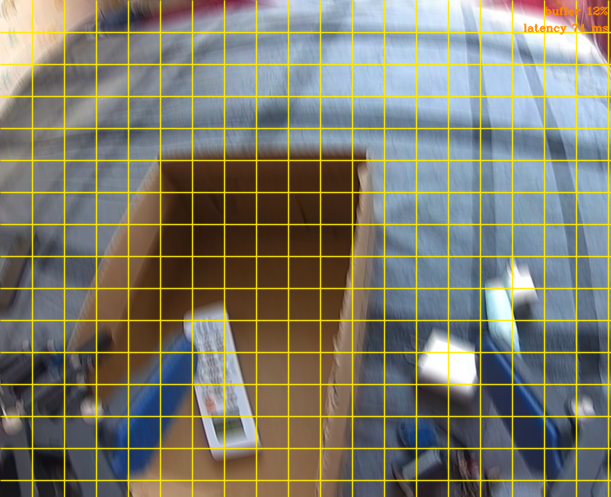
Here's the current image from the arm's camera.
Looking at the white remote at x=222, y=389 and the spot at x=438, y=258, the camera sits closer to the white remote at x=222, y=389.
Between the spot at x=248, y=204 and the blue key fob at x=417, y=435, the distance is 27.1 centimeters.
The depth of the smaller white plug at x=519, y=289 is 26.3 centimeters.
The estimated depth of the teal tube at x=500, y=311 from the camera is 26.0 centimeters.
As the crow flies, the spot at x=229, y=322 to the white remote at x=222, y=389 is 6.2 centimeters.
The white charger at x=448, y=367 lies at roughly 24.5 centimeters from the camera.
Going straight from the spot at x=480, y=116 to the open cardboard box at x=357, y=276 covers 36.2 centimeters.
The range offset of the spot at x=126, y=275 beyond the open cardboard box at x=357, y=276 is 5.9 centimeters.
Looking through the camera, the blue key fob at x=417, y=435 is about 23.6 centimeters away.
